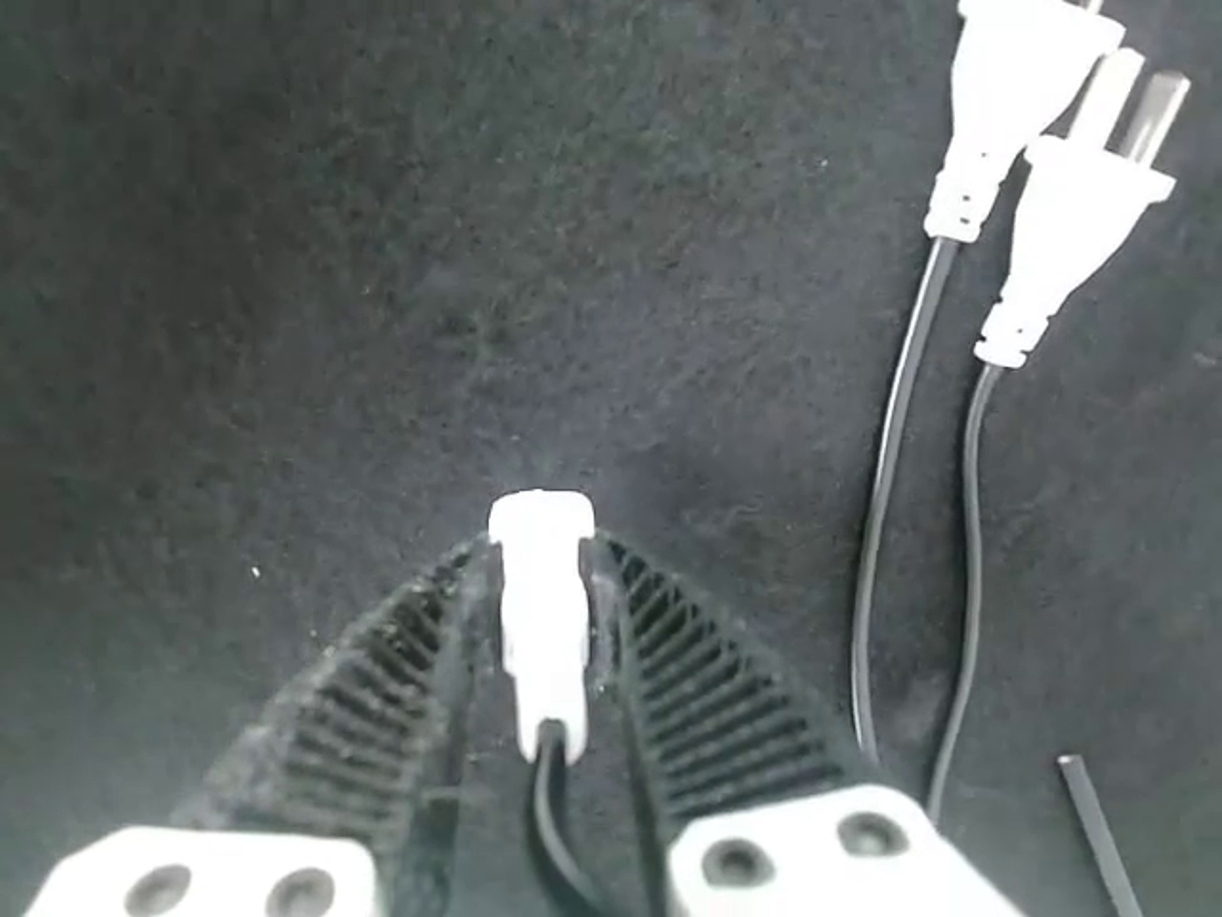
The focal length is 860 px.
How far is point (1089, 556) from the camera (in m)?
0.18
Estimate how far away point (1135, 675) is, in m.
0.18
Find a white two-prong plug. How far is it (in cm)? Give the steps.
Location: (539, 633)
Endpoints: (501, 624), (589, 627)
Size in pixels = √((589 - 501)² + (627 - 624)²) = 88 px
True size ≈ 1.2 cm
Distance from the camera = focal length × true size / size in pixels = 860 × 1.2 / 88 = 11.7 cm
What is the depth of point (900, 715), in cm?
18.3
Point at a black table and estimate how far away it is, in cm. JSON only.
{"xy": [289, 287], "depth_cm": 15.2}
